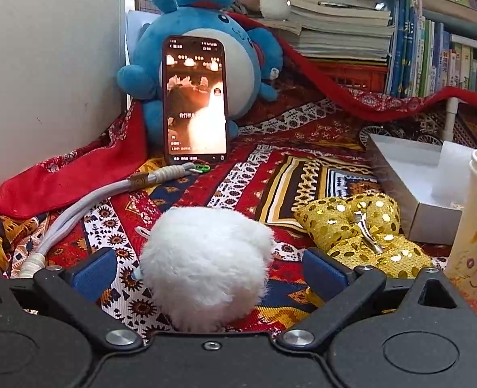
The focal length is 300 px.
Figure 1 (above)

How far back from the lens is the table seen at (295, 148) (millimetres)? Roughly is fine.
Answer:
The camera is 429 millimeters from the table seen at (295, 148).
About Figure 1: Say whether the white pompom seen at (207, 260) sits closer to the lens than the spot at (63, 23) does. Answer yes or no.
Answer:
Yes.
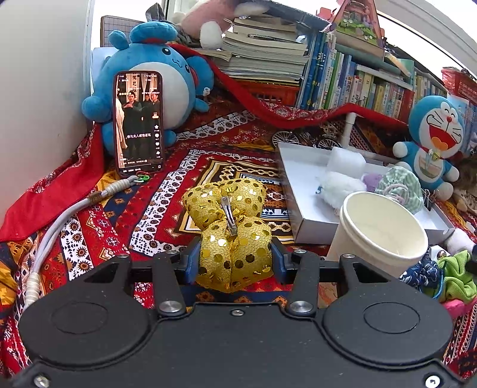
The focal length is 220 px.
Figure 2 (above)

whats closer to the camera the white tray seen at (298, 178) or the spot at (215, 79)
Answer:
It looks like the white tray seen at (298, 178) is nearer.
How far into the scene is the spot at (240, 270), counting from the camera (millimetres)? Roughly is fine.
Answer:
Estimated at 132 millimeters.
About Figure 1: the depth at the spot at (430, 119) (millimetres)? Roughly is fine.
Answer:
Roughly 490 millimeters.
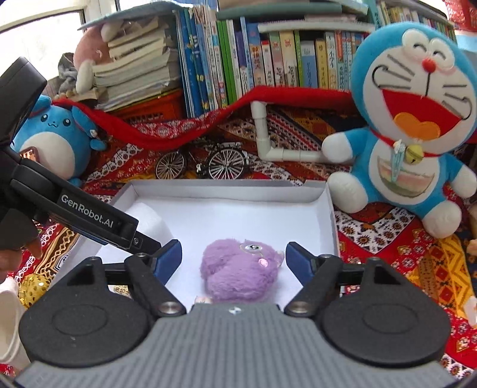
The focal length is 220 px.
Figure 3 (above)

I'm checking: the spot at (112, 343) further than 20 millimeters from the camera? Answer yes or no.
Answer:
Yes.
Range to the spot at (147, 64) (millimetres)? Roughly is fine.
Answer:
It's roughly 329 millimeters from the lens.
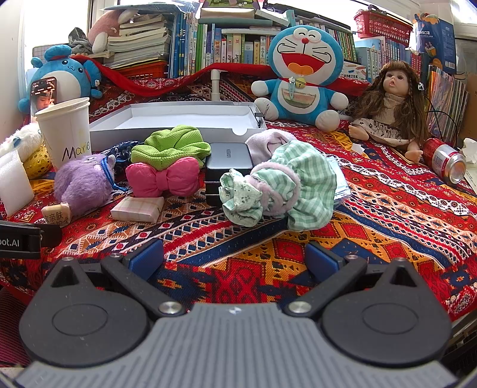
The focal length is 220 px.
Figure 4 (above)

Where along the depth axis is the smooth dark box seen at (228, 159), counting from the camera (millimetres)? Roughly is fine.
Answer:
Looks like 199 millimeters.
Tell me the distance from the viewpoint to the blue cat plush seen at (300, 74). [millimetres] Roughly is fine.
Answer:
Somewhere near 419 millimeters.
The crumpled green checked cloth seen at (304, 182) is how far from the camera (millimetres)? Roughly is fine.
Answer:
The depth is 168 millimeters.
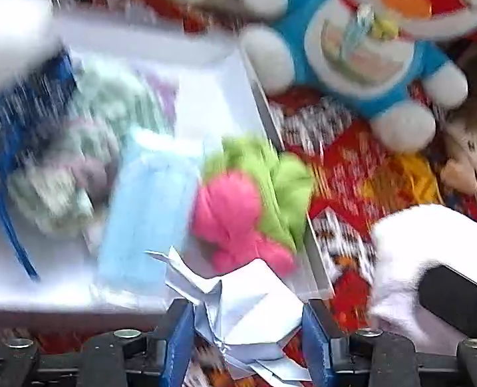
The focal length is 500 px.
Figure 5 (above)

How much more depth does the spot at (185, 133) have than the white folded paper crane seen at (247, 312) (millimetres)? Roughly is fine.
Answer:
The gap is 186 millimeters.
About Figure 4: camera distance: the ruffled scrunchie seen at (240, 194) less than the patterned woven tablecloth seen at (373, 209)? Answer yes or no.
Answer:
Yes.
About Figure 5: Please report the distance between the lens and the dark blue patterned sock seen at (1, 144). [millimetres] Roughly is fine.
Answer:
Roughly 202 millimeters from the viewpoint.
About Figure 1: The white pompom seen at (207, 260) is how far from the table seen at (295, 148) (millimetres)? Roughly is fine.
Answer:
Roughly 318 millimeters.
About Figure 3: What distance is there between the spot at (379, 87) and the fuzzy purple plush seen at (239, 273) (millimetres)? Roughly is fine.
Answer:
About 223 millimeters.
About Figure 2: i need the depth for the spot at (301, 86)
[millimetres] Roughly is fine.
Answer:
I'd say 484 millimeters.
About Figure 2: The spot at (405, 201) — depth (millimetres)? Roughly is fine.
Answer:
Approximately 267 millimeters.
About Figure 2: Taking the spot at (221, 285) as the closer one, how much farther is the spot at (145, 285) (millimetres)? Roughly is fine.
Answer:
by 37 millimeters
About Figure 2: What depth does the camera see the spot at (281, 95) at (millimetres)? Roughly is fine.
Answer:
Its depth is about 475 millimeters.
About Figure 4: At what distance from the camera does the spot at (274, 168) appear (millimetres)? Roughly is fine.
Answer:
It's roughly 165 millimeters from the lens.
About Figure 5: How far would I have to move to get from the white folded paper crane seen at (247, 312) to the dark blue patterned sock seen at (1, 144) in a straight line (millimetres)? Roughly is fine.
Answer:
Somewhere around 132 millimeters.
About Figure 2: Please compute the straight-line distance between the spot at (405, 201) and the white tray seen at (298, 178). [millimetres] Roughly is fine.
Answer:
Looks like 183 millimeters.
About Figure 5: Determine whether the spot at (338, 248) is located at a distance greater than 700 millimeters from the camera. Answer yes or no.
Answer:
No.
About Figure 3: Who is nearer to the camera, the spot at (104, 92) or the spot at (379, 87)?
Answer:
The nearer one is the spot at (379, 87).
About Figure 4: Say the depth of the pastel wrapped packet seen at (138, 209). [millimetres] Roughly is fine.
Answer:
Close to 174 millimeters.
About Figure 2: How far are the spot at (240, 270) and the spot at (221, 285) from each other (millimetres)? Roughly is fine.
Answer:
I'd say 15 millimeters.
